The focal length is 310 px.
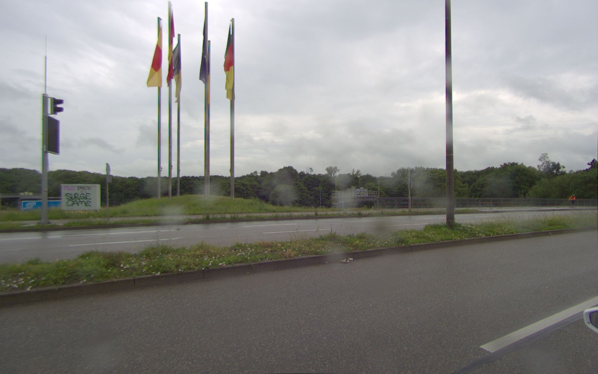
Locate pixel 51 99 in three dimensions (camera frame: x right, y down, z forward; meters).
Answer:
(-12.31, -4.24, 15.11)

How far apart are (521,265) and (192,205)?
21.2 m

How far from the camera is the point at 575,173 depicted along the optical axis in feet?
205

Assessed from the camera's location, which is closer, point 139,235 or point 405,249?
point 405,249

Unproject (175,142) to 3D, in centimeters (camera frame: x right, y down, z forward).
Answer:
(-1479, -525, 3615)

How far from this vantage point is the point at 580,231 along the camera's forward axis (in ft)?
36.0

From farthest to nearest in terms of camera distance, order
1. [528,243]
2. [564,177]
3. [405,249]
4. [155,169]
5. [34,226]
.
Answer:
1. [564,177]
2. [155,169]
3. [34,226]
4. [528,243]
5. [405,249]

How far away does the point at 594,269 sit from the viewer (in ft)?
19.1

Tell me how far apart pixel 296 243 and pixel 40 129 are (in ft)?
49.8

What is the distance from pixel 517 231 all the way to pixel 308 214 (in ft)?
40.6

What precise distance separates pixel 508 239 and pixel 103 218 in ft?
57.5

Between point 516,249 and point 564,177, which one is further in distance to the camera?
point 564,177

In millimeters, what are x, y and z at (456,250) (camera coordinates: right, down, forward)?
(3717, 1407, 7337)

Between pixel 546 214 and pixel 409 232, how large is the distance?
27.8ft

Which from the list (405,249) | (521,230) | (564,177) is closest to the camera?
(405,249)

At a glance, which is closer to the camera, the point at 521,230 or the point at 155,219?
the point at 521,230

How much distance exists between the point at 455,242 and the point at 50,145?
60.1ft

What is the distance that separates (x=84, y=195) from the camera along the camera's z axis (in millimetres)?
20697

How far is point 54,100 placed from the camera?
49.8ft

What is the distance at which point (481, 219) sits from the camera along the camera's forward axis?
10.4m

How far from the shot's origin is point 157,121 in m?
32.8

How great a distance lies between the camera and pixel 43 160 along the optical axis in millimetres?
14970

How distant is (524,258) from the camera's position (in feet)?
21.4
